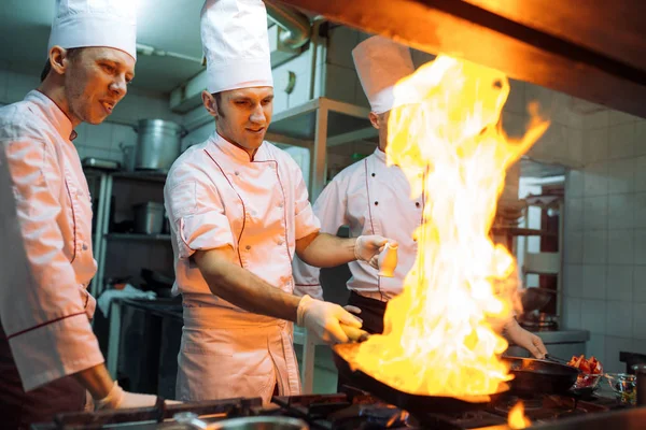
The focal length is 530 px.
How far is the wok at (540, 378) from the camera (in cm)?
129.0
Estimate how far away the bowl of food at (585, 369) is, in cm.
153.2
